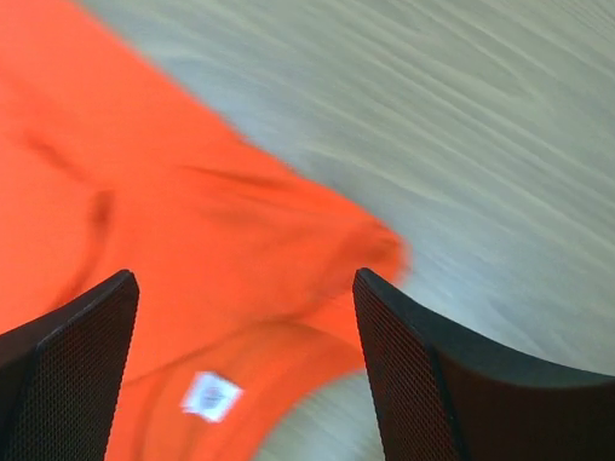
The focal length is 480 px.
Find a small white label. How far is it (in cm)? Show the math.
Pixel: (211, 397)
Endpoints: (190, 387), (231, 408)
Size in pixels = √((231 − 190)² + (408 − 387)²) = 46 px
Physical size ≈ 2.7 cm
Depth = focal length × physical size ÷ size in pixels = 480 × 2.7 ÷ 46 = 28.2 cm
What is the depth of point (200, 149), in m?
0.276
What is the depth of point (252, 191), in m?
0.272
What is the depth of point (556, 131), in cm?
26.0
